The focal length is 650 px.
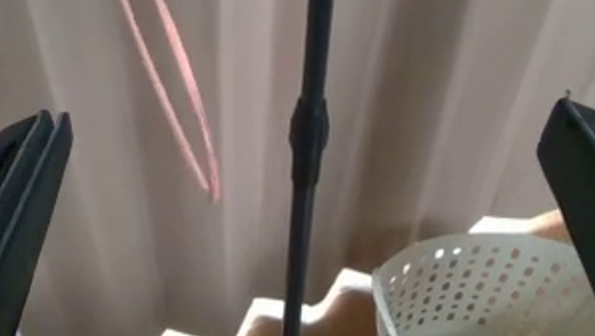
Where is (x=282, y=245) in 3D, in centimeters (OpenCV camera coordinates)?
(-3.1, 14.5, 126.0)

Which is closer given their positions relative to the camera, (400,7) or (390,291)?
(400,7)

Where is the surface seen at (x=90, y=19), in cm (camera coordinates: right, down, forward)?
(-23.1, -16.6, 71.4)

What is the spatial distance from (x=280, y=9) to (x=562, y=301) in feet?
2.439

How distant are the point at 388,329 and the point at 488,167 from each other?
22.03 inches

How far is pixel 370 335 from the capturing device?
138.1 centimetres

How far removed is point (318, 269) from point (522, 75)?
0.529m

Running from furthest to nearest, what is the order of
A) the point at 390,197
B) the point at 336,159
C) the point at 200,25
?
the point at 390,197, the point at 336,159, the point at 200,25

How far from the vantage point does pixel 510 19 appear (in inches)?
41.82

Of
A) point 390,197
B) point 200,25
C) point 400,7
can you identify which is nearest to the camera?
point 200,25

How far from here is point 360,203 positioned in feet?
4.125

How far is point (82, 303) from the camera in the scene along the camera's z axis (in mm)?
1061

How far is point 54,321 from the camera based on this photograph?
1.094 meters

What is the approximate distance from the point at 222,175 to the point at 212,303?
350mm

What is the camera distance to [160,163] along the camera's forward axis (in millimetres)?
934

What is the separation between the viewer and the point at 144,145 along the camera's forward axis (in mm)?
904

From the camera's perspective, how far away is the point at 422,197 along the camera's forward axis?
1.305 meters

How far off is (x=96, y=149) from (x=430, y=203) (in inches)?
28.95

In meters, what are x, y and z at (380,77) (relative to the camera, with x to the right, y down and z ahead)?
(0.125, -0.141, 1.018)

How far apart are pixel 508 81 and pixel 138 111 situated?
671mm

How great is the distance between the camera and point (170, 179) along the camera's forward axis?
95.8cm

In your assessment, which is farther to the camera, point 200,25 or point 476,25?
point 476,25
